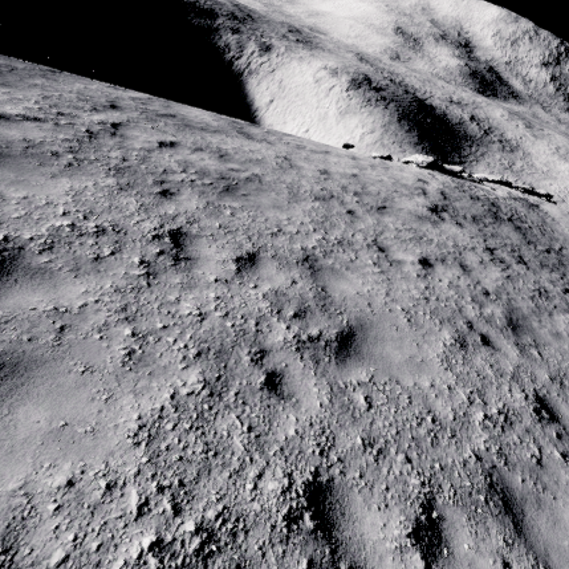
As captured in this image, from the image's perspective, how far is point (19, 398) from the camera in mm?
3524

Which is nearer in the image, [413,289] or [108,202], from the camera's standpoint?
[108,202]

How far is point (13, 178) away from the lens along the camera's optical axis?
19.9 feet

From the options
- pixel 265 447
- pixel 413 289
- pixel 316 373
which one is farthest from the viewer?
pixel 413 289

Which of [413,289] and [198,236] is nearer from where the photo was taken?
[198,236]

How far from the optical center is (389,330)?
6073mm

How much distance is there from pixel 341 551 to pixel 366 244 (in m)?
5.92

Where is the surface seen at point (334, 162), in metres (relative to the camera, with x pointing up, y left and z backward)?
(3.67, -1.55, -12.75)

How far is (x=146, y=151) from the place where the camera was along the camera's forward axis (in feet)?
27.3

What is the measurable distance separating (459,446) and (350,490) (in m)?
1.63

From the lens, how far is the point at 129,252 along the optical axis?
5560mm

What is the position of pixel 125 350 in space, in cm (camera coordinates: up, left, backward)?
(-65, 154, -425)

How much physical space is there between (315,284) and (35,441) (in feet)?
13.4

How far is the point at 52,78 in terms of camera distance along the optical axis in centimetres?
1012

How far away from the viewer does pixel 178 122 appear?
10729 mm

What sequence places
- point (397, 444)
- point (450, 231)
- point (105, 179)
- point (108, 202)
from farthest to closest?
1. point (450, 231)
2. point (105, 179)
3. point (108, 202)
4. point (397, 444)

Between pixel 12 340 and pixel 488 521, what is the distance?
4745 millimetres

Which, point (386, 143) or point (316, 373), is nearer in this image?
point (316, 373)

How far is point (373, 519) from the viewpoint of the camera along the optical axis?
3.60 m

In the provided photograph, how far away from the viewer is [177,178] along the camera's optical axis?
7822mm

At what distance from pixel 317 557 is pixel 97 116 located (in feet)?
29.5

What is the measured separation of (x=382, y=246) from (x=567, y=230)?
1218 centimetres

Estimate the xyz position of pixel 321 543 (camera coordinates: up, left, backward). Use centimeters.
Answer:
(-204, -30, -330)
